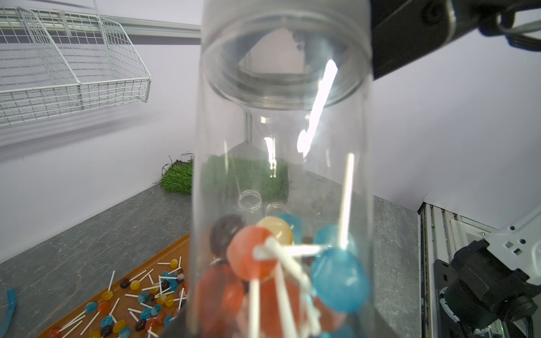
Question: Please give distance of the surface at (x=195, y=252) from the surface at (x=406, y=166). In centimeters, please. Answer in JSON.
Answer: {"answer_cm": 68.8}

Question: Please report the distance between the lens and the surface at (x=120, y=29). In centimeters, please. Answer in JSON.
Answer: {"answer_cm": 40.2}

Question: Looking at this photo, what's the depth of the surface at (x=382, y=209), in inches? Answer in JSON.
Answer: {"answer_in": 22.1}

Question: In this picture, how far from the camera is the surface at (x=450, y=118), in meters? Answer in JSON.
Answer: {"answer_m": 0.500}

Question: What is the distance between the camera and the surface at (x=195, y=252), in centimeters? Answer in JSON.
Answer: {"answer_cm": 7.0}

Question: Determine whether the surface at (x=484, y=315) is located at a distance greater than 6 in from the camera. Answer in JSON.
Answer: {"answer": true}

